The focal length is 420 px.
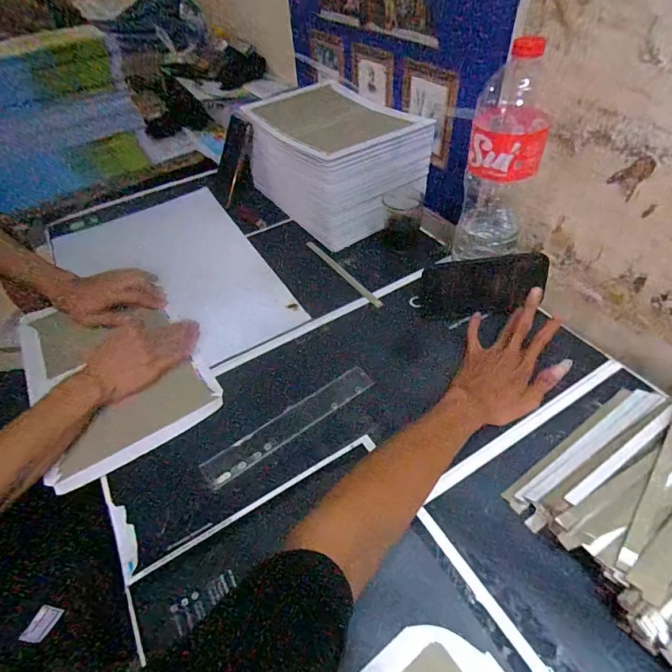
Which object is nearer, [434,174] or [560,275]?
[560,275]

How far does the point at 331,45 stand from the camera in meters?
0.810

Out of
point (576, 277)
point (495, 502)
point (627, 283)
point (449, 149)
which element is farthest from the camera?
point (449, 149)

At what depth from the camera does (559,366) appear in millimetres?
495

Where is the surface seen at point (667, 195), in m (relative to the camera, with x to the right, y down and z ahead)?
(0.369, -0.156, 0.463)

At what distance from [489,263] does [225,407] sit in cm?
41.4

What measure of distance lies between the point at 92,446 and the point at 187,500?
153 mm

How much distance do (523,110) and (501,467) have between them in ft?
1.368

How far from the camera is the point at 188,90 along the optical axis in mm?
937

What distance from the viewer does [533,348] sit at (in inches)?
19.75

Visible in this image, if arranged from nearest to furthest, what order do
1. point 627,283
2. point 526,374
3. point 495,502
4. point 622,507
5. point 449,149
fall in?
1. point 622,507
2. point 495,502
3. point 526,374
4. point 627,283
5. point 449,149

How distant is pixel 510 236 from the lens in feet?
1.896

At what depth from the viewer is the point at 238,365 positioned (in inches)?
22.33

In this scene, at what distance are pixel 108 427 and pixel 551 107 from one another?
0.676 meters

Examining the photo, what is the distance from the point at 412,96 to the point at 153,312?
1.831 ft

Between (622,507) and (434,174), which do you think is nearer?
(622,507)

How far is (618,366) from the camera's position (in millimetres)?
525

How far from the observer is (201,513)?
441 mm

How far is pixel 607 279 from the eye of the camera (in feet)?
1.861

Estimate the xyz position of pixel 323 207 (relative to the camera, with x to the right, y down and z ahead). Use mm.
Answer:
(-20, -210, 678)

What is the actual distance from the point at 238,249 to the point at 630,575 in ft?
3.126

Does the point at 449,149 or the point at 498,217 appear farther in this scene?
the point at 449,149

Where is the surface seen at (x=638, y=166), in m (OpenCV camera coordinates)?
(0.345, -0.193, 0.473)
